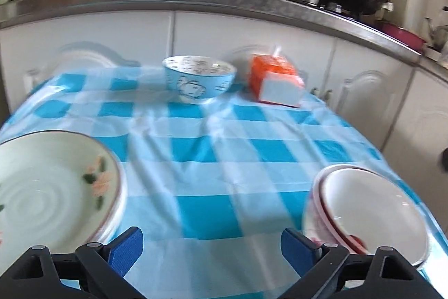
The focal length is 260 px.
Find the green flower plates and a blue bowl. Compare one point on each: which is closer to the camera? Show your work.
Green flower plates: at (35, 192), depth: about 20.6 cm
Blue bowl: at (199, 78), depth: about 35.2 cm
Comparison: 20.6 < 35.2
Closer to the camera: green flower plates
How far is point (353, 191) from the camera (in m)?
0.22
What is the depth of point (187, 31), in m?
0.44
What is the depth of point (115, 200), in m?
0.19
